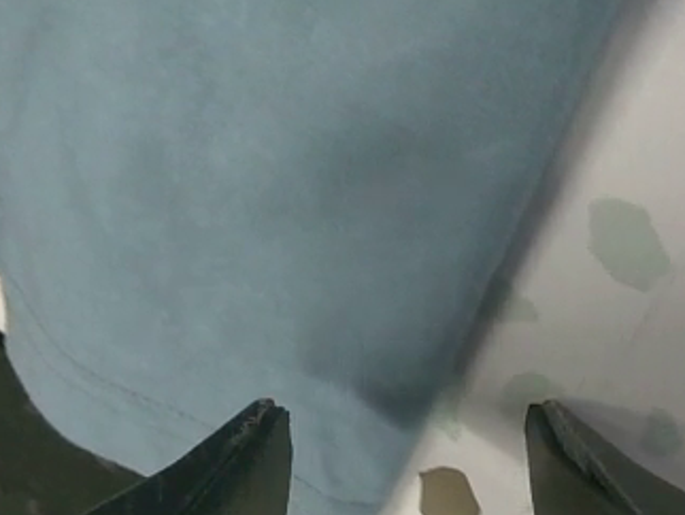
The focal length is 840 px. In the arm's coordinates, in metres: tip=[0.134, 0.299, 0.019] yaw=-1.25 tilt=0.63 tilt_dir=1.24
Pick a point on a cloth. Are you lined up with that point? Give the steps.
Cloth: pixel (258, 50)
Where the gripper would land, going straight down: (434, 392)
Gap right in the image ≈ -0.029 m
Gap up in the image ≈ 0.061 m
Image right, in the arm's axes = (cos(yaw), sin(yaw)) = (cos(-1.25), sin(-1.25)) = (0.315, -0.949)
Image up, in the arm's axes = (-sin(yaw), cos(yaw)) = (0.949, 0.315)
Move = gap right × image right + gap up × image up = -0.029 × (0.315, -0.949) + 0.061 × (0.949, 0.315) = (0.049, 0.047) m
New position = tip + move = (0.134, 0.299) + (0.049, 0.047) = (0.183, 0.346) m
Distance to move = √(0.049² + 0.047²) = 0.068 m
Lined up (within 0.02 m)? 0.068 ≥ 0.02, so no
